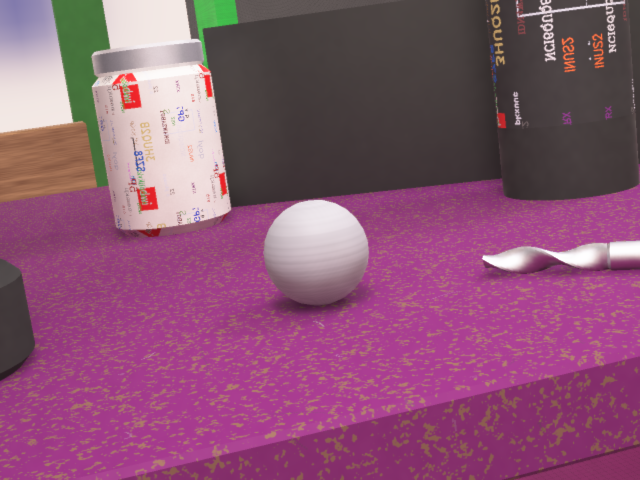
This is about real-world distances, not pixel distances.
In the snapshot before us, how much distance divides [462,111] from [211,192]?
0.171 m

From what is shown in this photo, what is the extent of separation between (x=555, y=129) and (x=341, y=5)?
432.7cm

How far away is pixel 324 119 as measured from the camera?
62.2 centimetres

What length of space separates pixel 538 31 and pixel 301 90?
17.8 centimetres

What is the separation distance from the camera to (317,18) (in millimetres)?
609

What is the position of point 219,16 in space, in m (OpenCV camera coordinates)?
(-0.246, -0.548, 2.319)

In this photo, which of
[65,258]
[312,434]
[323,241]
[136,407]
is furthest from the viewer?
[65,258]

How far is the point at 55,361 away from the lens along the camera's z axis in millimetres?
332

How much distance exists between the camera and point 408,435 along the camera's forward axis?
251mm

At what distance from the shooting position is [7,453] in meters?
0.252

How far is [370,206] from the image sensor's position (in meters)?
0.572

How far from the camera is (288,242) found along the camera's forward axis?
0.342 metres

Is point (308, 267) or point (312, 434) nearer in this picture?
point (312, 434)

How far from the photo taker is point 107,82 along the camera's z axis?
0.549 m

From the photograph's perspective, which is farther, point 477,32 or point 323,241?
point 477,32

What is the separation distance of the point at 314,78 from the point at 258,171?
7.3 cm

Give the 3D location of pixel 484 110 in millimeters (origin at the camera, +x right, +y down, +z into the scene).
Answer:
(105, -83, 606)

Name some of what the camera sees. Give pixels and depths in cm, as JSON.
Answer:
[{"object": "ball", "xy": [316, 252], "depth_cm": 33.9}]
